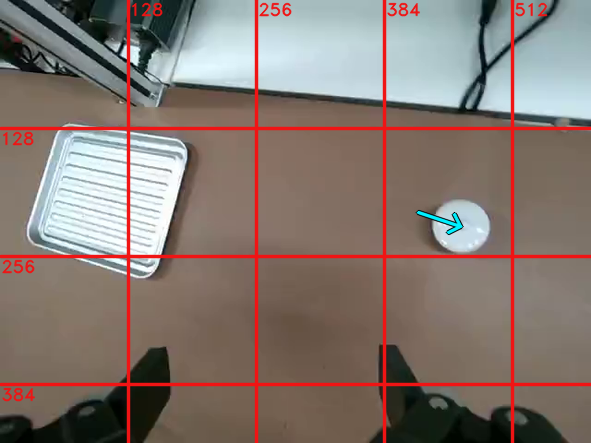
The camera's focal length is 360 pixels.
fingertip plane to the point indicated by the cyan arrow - 19.1 centimeters.
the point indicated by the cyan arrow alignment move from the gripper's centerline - 16.6 centimeters right, 2.9 centimeters up.
